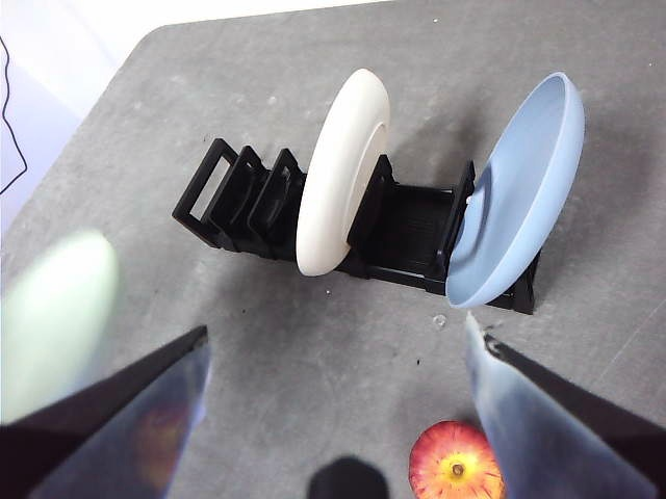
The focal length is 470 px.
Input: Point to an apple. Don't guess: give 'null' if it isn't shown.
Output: (456,472)
